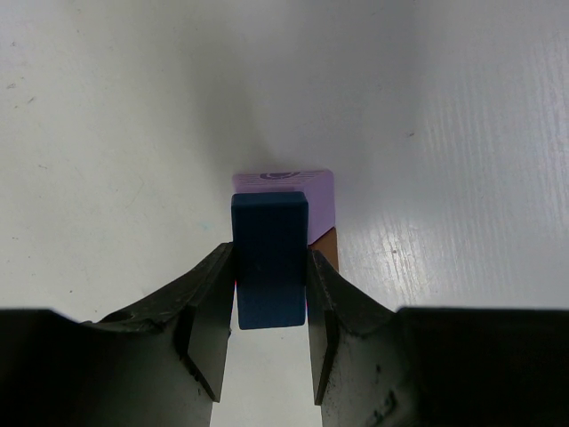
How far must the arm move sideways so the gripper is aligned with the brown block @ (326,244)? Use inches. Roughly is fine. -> right by 1 in
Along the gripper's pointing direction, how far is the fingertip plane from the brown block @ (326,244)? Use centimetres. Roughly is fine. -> 2 cm
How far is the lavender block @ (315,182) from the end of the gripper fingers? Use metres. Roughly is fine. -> 0.04 m
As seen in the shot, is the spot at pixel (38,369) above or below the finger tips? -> below
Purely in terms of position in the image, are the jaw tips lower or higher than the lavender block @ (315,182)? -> lower
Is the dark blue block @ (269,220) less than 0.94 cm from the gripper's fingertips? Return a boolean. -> false
